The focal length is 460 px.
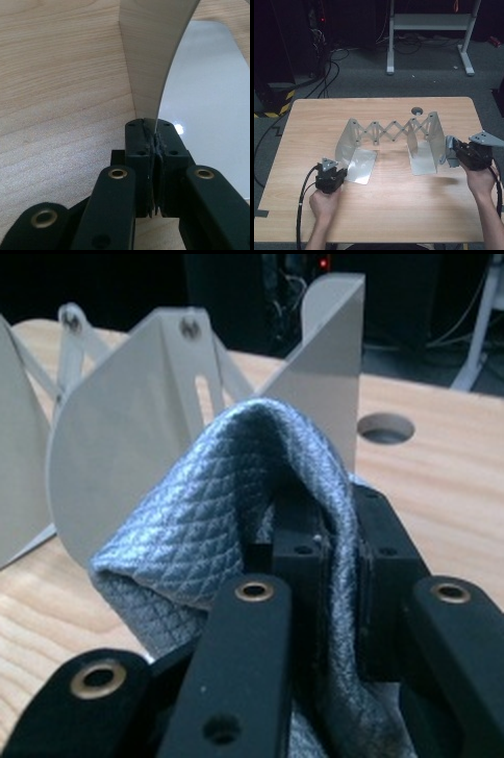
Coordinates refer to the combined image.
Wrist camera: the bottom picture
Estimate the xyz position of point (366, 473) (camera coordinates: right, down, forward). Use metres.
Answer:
(0.088, -0.025, 0.344)

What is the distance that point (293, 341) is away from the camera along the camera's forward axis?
5.759 ft

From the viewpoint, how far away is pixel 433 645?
0.061 m

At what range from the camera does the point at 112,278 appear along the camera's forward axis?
4.621 feet

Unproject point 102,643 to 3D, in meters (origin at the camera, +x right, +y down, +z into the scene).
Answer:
(-0.084, 0.077, 0.264)

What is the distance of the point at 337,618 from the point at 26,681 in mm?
231

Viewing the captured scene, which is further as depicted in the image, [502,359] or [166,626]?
[502,359]

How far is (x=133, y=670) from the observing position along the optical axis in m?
0.061

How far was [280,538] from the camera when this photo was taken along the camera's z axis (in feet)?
0.272

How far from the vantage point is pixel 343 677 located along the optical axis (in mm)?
79

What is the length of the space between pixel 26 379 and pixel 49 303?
1278 millimetres

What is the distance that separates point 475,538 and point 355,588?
0.783 feet

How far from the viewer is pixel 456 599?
0.068m

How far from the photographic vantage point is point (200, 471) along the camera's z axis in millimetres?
91

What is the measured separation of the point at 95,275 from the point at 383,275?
93.6 centimetres

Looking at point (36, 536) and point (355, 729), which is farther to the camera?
point (36, 536)

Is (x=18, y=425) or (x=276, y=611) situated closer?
(x=276, y=611)

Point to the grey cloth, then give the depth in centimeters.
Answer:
[212, 527], 9.3 centimeters
